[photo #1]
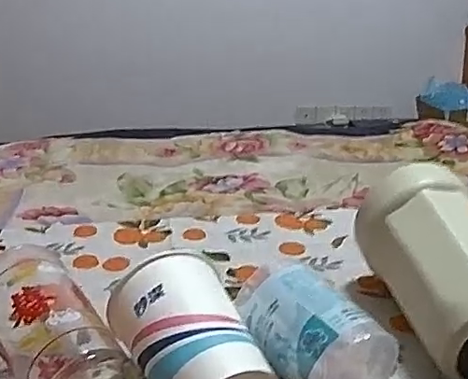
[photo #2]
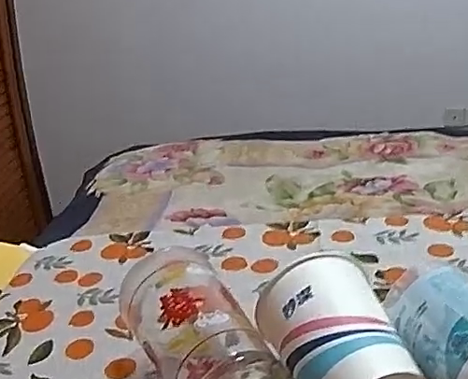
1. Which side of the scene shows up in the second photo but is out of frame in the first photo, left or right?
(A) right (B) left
B
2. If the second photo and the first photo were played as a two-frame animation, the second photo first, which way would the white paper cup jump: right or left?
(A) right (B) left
B
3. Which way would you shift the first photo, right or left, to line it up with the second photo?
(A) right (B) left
A
